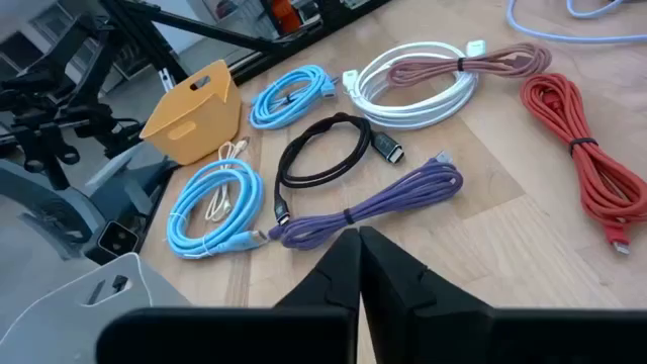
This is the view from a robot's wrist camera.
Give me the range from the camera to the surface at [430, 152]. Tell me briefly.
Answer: 272 millimeters, roughly.
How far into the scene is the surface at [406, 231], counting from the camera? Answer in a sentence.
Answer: It's 231 millimeters away.
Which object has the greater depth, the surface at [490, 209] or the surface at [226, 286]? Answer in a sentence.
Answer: The surface at [226, 286] is further.
